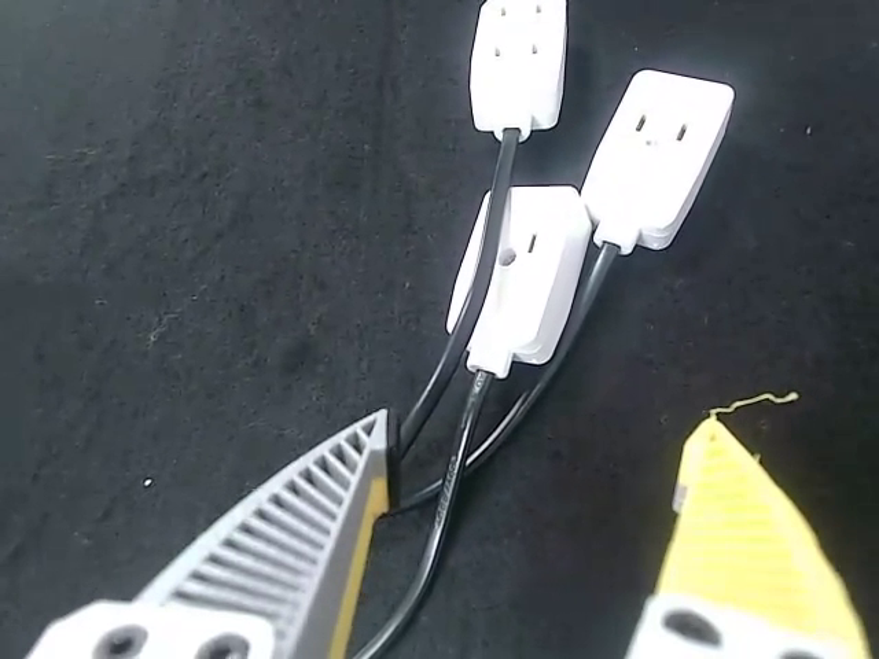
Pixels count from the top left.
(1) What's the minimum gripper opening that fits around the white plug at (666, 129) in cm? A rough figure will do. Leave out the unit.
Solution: 3
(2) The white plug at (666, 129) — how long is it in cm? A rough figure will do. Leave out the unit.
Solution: 5
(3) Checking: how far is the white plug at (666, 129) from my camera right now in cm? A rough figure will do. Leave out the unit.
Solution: 18
